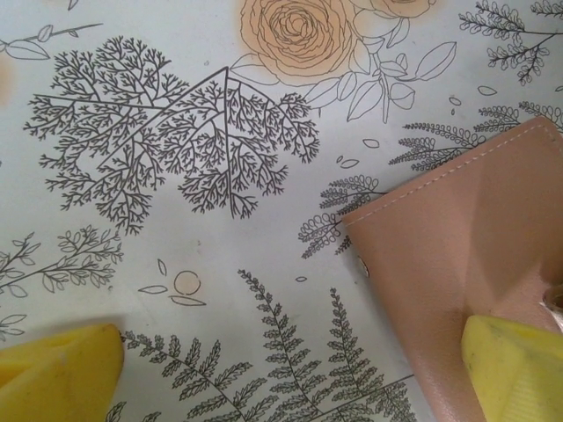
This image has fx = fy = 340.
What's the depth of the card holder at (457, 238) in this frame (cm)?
It's about 10.5 cm away.
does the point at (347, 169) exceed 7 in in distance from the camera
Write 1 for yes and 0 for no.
0
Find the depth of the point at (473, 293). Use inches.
4.0 in.
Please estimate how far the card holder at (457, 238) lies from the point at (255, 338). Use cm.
~6.9 cm
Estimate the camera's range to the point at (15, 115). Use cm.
About 9.9 cm from the camera.
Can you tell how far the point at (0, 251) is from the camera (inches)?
Roughly 3.7 in.
